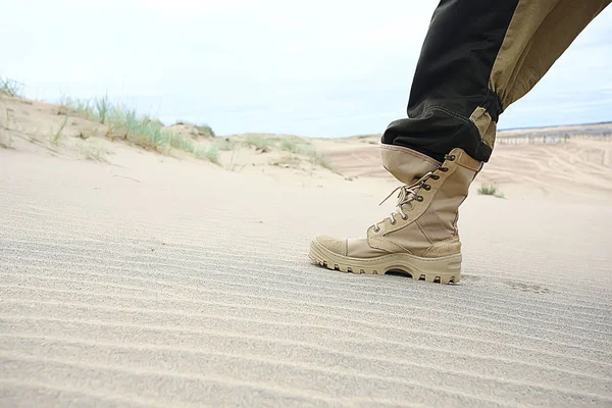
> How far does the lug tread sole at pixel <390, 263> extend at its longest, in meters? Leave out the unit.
0.30
